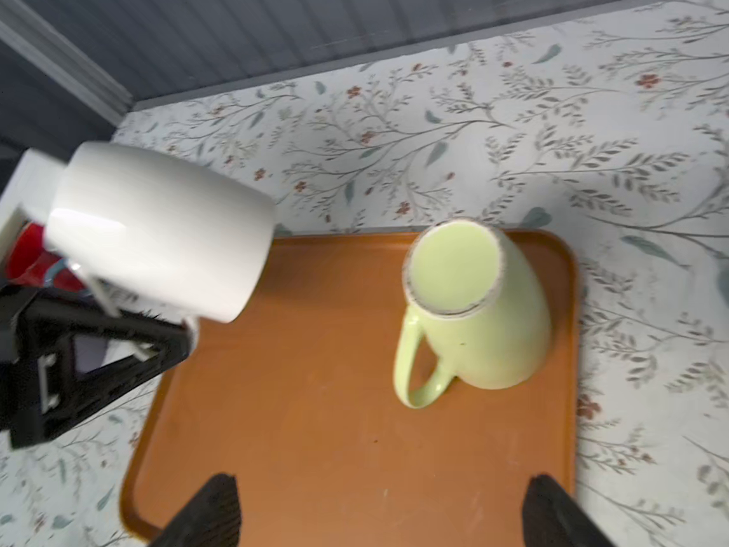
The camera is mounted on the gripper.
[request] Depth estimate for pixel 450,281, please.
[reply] 22.7 centimetres
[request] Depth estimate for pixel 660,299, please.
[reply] 26.7 centimetres
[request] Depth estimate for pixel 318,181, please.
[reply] 46.9 centimetres
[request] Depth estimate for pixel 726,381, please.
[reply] 23.7 centimetres
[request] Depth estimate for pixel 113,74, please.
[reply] 74.9 centimetres
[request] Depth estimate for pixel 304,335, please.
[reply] 39.0 centimetres
